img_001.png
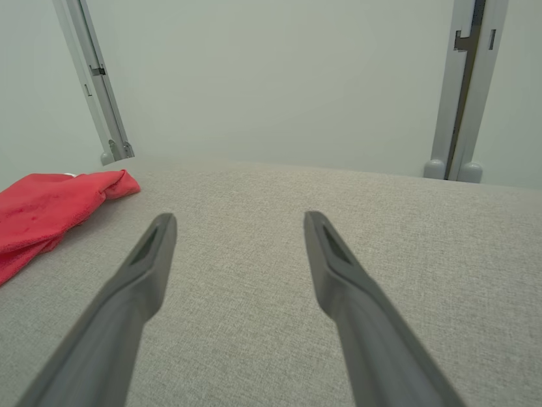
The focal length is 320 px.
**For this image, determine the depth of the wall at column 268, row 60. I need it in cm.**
78.8 centimetres

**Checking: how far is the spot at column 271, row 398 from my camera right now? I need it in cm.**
20.2 centimetres

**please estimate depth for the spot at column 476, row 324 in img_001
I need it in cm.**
23.5 centimetres

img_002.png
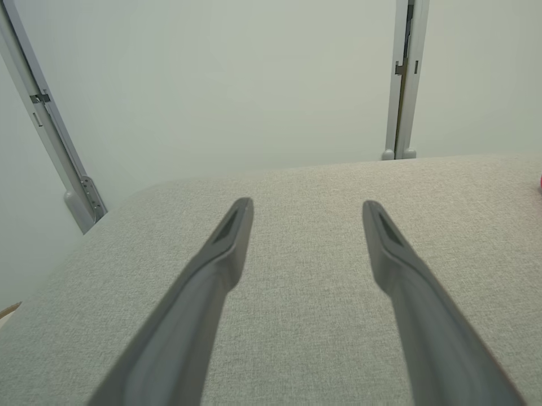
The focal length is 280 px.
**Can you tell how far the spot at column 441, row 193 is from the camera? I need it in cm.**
35.7 centimetres

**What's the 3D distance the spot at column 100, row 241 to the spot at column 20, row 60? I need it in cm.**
68.9 centimetres

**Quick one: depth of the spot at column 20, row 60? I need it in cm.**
73.6 centimetres

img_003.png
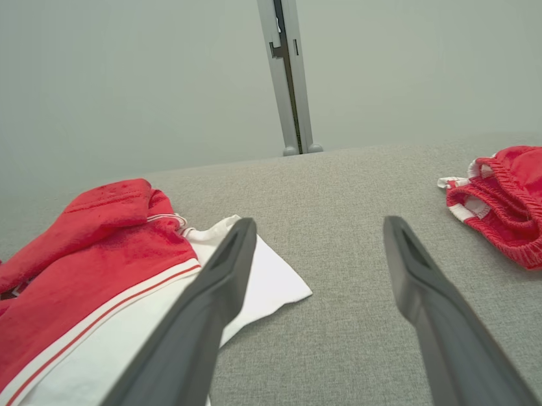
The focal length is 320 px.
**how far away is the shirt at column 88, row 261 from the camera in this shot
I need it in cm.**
28.3 centimetres

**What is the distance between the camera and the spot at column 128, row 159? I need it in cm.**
95.0 centimetres

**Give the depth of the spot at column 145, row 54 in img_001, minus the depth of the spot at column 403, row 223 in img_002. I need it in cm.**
58.9 centimetres

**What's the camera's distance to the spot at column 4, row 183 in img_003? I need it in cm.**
103.2 centimetres

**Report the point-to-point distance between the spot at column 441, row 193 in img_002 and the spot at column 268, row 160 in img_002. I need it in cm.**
59.0 centimetres

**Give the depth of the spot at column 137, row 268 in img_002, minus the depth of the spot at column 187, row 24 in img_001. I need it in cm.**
-49.0 centimetres

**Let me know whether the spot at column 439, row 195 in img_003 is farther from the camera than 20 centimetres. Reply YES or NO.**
YES

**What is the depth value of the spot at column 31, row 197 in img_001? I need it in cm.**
34.7 centimetres

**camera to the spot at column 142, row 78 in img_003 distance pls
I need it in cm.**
83.0 centimetres

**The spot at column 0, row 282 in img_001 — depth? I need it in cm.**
30.1 centimetres

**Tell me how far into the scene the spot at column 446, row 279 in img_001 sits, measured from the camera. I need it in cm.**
27.0 centimetres

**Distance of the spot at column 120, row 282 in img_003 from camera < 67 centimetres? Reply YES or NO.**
YES

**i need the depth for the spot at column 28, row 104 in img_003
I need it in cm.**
89.6 centimetres

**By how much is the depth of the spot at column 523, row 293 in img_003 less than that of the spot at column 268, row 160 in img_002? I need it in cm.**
66.8 centimetres

